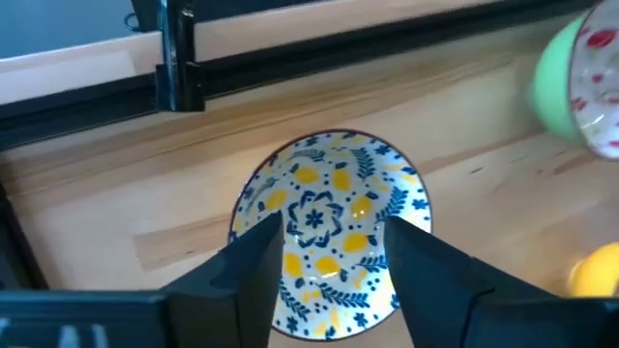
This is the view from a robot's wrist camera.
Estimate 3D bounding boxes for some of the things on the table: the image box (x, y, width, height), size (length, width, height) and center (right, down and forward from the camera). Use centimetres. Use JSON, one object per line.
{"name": "yellow object", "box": [315, 256, 25, 20], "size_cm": [1.5, 1.0, 1.8], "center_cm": [1.1, 6.3, 22.1]}

